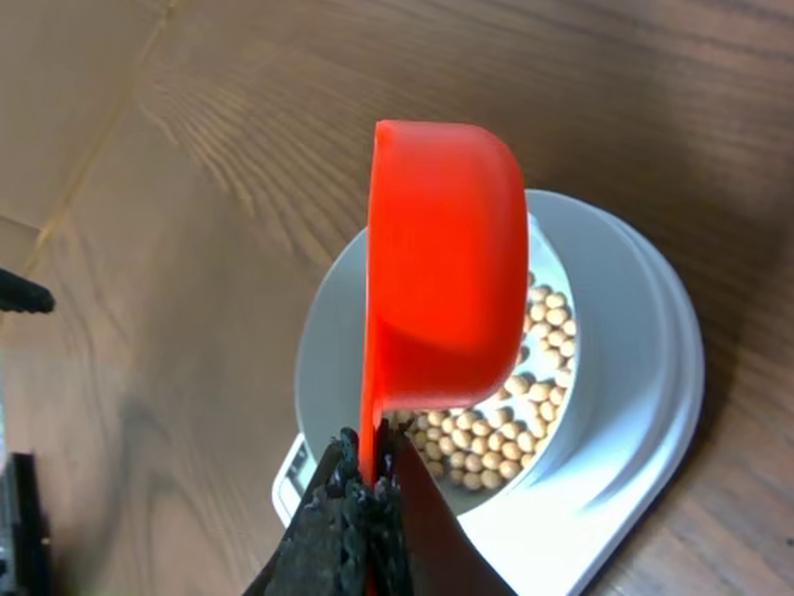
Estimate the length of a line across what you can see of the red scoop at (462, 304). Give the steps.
True size ≈ 2.7 cm
Edge pixels: (368, 301), (522, 307)
Apparent size = √((522 - 368)² + (307 - 301)²) = 154 px
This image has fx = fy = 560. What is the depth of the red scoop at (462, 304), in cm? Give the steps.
Distance = focal length × true size / apparent size = 560 × 2.7 / 154 = 9.8 cm
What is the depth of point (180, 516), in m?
0.397
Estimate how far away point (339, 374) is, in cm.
24.2
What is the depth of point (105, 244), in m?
0.681
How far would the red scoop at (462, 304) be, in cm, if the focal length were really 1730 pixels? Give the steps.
Distance = focal length × true size / apparent size = 1730 × 2.7 / 154 = 30.3 cm
